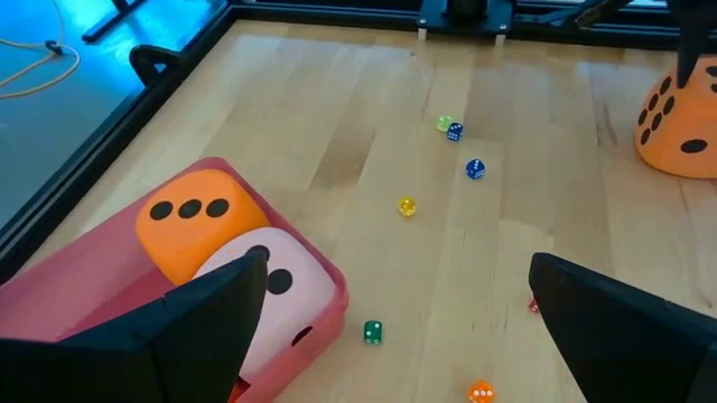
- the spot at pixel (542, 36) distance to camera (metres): 0.507
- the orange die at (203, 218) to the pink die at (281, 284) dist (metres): 0.086
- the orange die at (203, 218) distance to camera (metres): 0.272
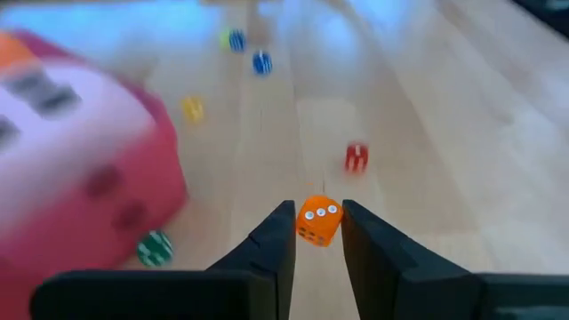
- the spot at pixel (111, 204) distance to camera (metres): 0.145
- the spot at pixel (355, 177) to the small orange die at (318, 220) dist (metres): 0.128
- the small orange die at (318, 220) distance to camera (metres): 0.100
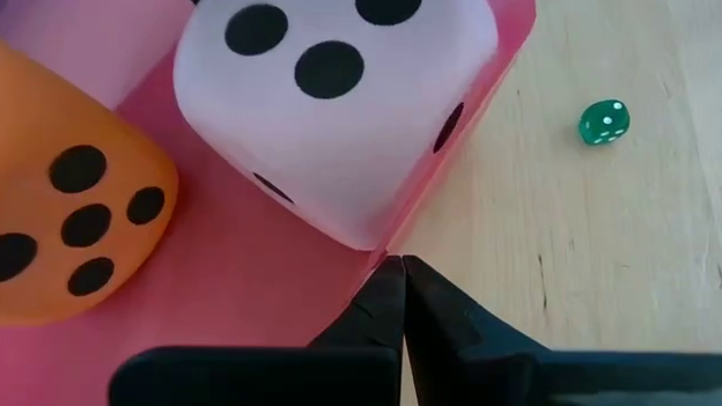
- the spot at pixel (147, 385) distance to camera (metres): 0.037
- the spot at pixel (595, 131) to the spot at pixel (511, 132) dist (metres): 0.038
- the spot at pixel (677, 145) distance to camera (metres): 0.183
